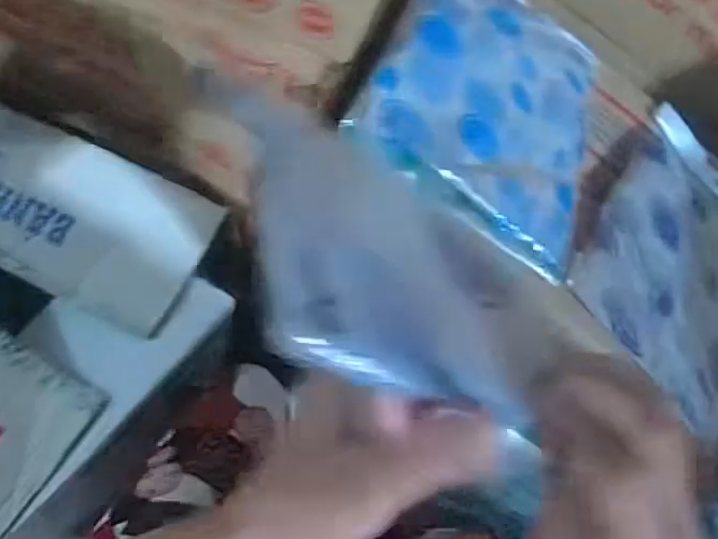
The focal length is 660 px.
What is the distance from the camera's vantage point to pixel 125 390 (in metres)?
0.562

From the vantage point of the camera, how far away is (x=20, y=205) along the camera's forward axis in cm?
61.2

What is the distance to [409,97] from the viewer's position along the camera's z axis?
0.513 meters

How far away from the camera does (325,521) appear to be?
0.676 ft

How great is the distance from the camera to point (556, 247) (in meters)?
0.529

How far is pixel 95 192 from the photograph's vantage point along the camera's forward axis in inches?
25.36

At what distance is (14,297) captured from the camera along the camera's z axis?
22.91 inches

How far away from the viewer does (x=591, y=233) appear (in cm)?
56.2

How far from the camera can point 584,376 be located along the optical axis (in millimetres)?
215
